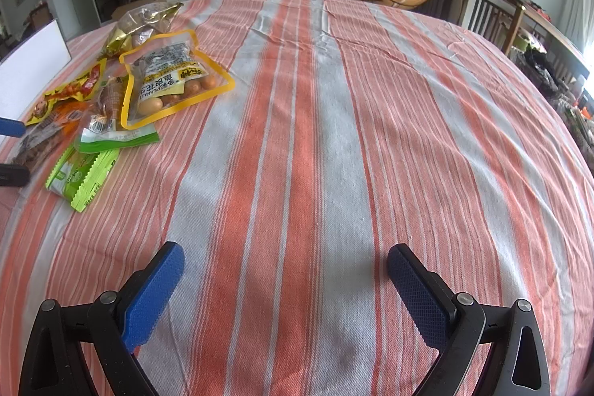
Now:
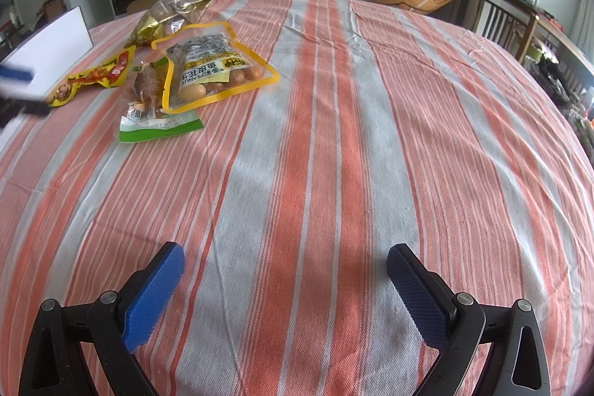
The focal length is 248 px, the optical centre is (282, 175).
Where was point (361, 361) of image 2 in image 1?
[306, 381]
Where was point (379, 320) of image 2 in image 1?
[326, 339]
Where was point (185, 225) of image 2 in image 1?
[137, 240]
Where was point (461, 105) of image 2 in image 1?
[435, 101]
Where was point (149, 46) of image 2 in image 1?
[118, 59]
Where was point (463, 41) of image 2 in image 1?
[443, 34]
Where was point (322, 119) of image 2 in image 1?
[276, 126]
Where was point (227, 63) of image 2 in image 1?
[182, 74]
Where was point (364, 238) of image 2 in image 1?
[311, 253]
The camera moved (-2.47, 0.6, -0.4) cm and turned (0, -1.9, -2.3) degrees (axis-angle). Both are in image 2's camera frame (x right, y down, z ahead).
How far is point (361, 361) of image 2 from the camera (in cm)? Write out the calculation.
In image 1: (306, 381)
Lens distortion: too large to triangulate
Depth by eye ≈ 7.9 cm
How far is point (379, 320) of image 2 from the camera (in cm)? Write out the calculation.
In image 1: (326, 339)
Lens distortion: too large to triangulate
Depth by eye ≈ 9.0 cm
